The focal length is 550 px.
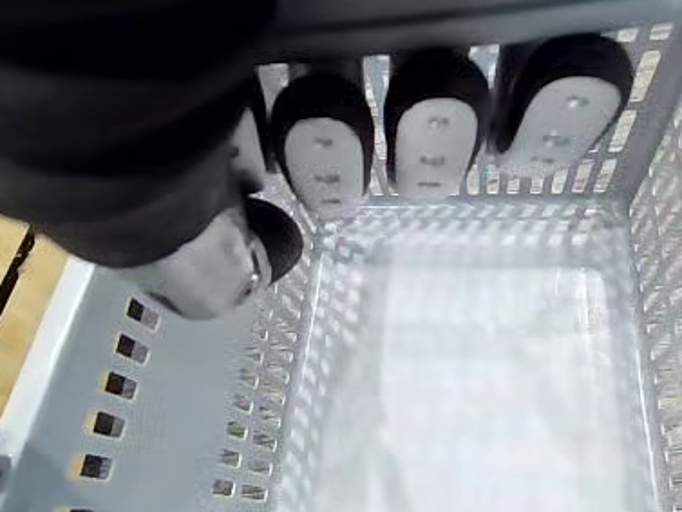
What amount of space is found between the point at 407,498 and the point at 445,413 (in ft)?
0.17

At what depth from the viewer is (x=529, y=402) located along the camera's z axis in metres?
0.33

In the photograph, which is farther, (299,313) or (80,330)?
(299,313)

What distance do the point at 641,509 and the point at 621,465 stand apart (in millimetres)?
22

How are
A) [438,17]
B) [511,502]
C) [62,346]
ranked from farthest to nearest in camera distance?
[511,502]
[62,346]
[438,17]

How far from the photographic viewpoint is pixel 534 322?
335 millimetres

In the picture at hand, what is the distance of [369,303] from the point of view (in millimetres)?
359

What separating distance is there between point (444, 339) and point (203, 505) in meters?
0.17

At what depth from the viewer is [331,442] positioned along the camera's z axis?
345mm

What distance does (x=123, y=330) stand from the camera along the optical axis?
196 mm

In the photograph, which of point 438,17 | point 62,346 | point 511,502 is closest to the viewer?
point 438,17

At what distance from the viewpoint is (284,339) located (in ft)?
1.08

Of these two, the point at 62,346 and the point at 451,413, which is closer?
the point at 62,346

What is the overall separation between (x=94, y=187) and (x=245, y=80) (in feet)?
0.07

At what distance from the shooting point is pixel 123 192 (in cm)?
6.2

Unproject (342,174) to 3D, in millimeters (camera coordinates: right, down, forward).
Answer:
(0, -14, 95)

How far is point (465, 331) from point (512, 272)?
5.0 cm

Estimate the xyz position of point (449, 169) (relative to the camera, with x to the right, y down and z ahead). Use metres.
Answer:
(0.019, -0.015, 0.095)

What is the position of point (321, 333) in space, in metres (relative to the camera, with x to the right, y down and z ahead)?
(-0.012, 0.049, 0.353)

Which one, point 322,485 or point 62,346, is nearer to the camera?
point 62,346

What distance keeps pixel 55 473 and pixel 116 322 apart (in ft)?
0.16

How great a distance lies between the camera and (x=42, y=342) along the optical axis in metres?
0.18

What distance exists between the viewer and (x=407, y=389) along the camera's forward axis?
346mm
